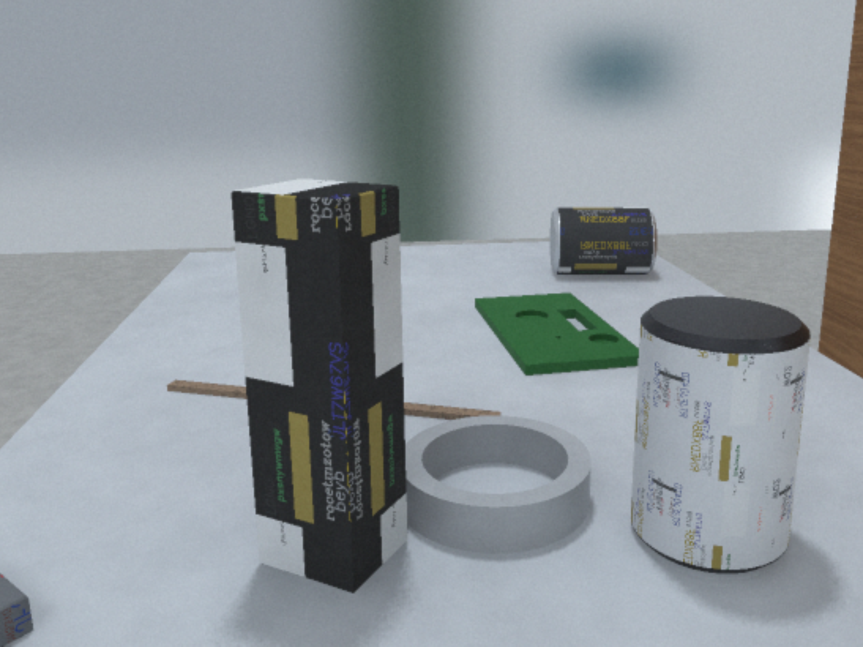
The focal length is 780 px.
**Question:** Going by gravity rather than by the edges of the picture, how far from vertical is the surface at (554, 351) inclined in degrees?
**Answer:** roughly 90°

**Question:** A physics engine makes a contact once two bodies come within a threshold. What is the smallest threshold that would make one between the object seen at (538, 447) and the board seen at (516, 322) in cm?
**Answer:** roughly 12.5cm

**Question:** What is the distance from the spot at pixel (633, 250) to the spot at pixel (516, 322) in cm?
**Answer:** roughly 22.0cm

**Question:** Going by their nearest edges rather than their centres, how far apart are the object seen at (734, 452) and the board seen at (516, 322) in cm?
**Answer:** roughly 18.0cm

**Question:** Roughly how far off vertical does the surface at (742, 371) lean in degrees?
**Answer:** roughly 0°

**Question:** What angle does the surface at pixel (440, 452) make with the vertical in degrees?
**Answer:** roughly 0°

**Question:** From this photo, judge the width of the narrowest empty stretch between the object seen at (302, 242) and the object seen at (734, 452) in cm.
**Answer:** roughly 10.8cm

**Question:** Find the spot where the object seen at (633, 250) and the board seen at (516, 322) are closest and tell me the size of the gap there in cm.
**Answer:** roughly 7.9cm

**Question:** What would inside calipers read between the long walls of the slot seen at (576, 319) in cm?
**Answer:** roughly 1.7cm

